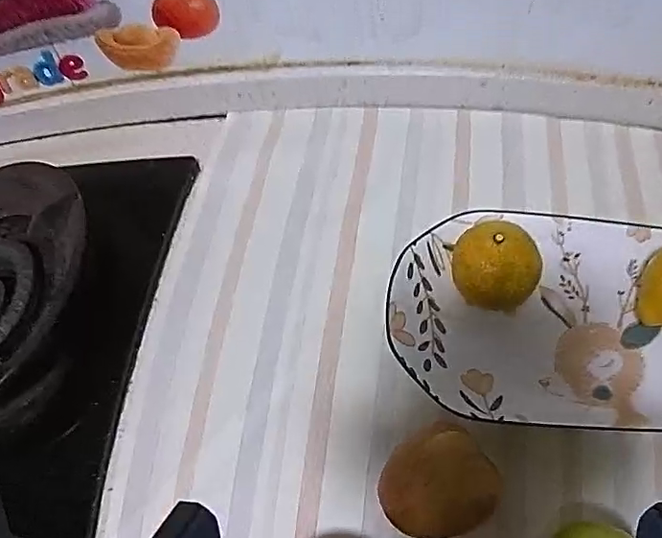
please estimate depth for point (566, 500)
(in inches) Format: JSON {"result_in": 12.4}
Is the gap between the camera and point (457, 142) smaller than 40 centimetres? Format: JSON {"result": false}
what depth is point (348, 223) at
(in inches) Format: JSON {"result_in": 17.8}
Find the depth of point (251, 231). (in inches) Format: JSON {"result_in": 18.2}
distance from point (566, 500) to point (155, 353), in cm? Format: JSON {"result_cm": 29.9}
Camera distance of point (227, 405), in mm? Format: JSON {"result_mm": 384}
